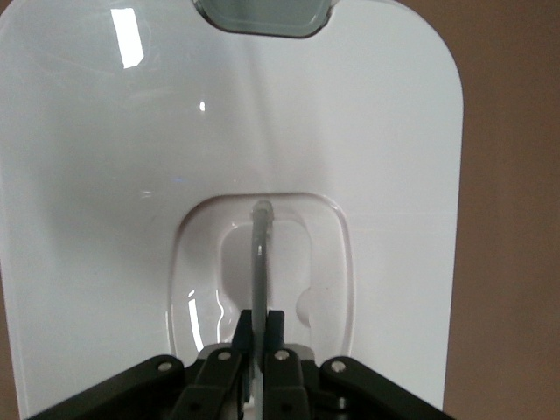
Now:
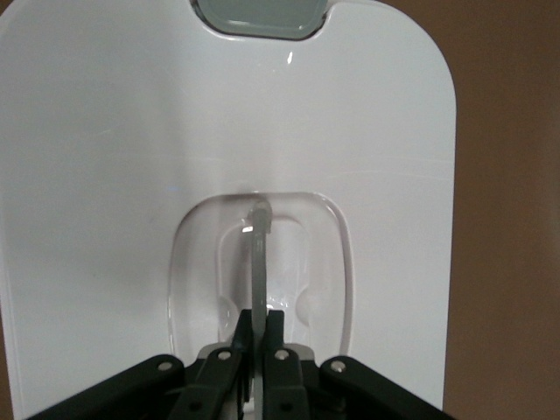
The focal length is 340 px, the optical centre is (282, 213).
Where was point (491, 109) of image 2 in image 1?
[506, 129]
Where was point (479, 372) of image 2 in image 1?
[490, 354]
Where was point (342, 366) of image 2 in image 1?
on the gripper
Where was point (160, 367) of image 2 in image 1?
on the gripper
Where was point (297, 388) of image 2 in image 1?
on the gripper
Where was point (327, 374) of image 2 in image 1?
on the gripper
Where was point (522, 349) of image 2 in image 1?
[539, 338]
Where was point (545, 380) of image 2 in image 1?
out of view
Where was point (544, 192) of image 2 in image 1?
out of view
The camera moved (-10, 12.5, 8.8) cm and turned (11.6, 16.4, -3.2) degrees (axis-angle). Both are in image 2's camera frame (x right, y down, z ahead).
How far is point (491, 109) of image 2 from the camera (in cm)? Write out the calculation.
Same point in image 1: (506, 129)
Lens distortion: small
With the camera's turn undone = (506, 129) rotated by (-11.6, -16.4, 3.2) degrees = (384, 214)
Shift in x = 384 - 491 = -107 px
Pixels from centre = 384 - 282 = 102 px
Depth = (focal length * move right - pixels from centre * move ahead) / shift = (340 * (-10) - 102 * 8.8) / (-107) = (-3400 - 897.6) / (-107) = -4297.6 / (-107) = 40.2 cm
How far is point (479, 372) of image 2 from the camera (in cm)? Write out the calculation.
Same point in image 1: (490, 354)
Lens distortion: small
With the camera's turn undone = (490, 354) rotated by (-11.6, -16.4, 3.2) degrees = (378, 428)
Shift in x = 378 - 479 = -101 px
Pixels from centre = 378 - 282 = 96 px
Depth = (focal length * move right - pixels from centre * move ahead) / shift = (340 * (-10) - 96 * 8.8) / (-101) = (-3400 - 844.8) / (-101) = -4244.8 / (-101) = 42.0 cm
